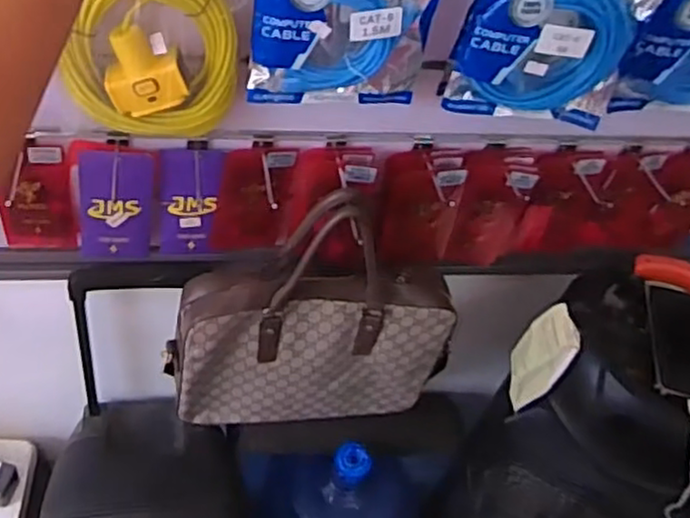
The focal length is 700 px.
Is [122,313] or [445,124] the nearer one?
[445,124]

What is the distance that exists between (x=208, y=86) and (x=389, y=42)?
0.185m

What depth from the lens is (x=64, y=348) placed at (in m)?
1.193

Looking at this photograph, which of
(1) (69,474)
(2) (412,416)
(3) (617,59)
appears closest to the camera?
(3) (617,59)

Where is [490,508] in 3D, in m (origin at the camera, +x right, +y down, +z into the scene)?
(0.205, 0.357, 1.131)

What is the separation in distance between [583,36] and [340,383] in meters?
0.536

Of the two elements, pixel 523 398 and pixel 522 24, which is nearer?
pixel 522 24

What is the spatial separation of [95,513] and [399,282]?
0.563m

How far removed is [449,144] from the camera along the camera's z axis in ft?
2.784

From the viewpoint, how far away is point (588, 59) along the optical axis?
2.318ft

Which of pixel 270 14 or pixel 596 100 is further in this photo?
pixel 596 100

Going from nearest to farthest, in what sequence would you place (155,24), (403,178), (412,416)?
(155,24)
(403,178)
(412,416)

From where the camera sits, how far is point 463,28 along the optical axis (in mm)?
695

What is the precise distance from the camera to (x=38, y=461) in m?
1.208

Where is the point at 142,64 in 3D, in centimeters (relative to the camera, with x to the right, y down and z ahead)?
(-19.4, -18.7, 63.2)

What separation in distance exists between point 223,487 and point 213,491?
0.016 meters

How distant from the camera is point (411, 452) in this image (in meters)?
1.306

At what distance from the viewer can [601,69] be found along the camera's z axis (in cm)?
71.7

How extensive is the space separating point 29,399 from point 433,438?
706mm

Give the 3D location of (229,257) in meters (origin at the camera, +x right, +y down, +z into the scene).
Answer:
(-0.151, -0.005, 0.895)

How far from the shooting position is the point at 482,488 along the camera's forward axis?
1.145 metres

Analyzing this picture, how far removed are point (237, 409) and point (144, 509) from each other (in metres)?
0.224

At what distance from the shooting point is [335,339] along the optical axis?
900 mm
